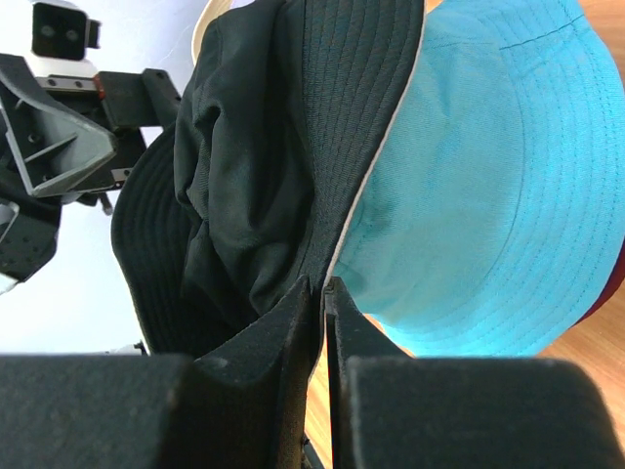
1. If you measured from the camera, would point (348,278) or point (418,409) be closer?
Point (418,409).
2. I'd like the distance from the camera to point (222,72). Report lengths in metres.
0.170 m.
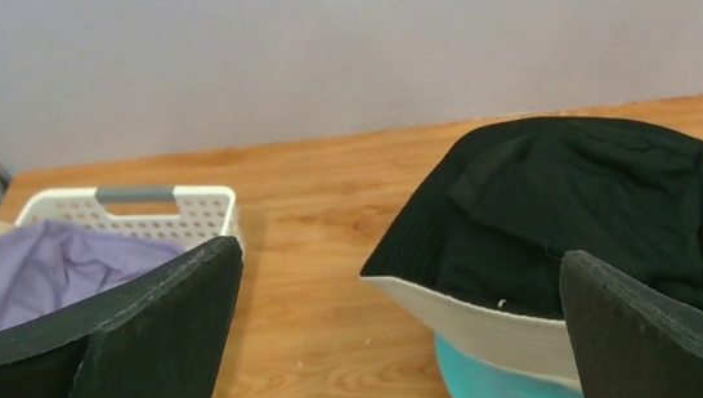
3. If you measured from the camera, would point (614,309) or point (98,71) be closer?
Point (614,309).
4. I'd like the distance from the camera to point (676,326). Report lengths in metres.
0.088 m.
